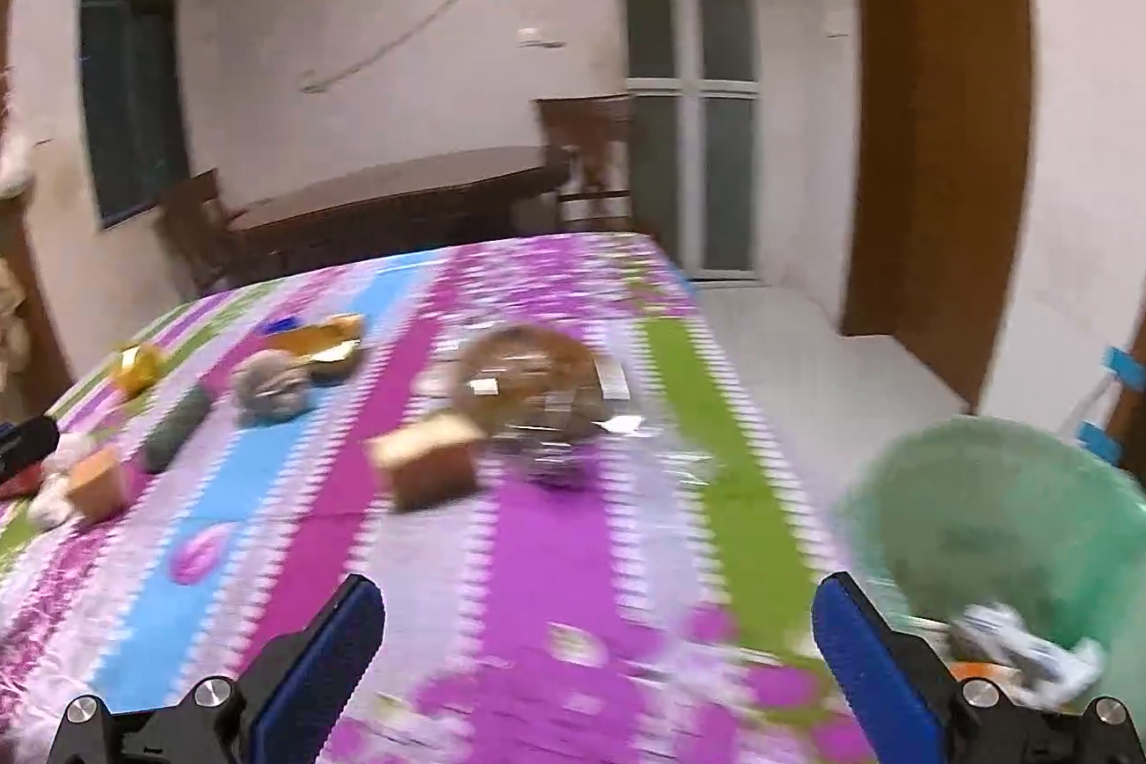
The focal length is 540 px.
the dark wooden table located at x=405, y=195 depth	118.1 centimetres
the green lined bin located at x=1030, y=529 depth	30.8 centimetres
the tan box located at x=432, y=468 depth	25.2 centimetres
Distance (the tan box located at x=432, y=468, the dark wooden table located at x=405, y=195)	116.4 centimetres
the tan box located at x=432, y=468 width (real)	5.6 centimetres
